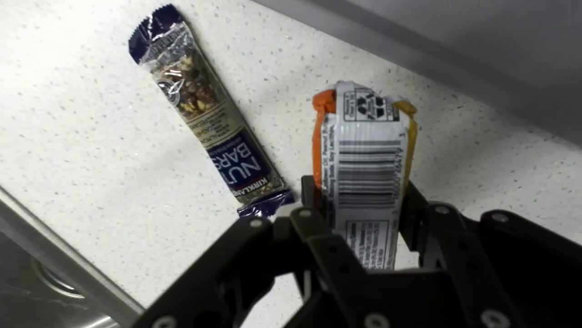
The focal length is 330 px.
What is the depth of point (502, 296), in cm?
7.5
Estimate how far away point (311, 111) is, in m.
0.235
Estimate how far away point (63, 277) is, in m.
0.333
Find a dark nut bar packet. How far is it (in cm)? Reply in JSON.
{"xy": [164, 50], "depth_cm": 21.2}
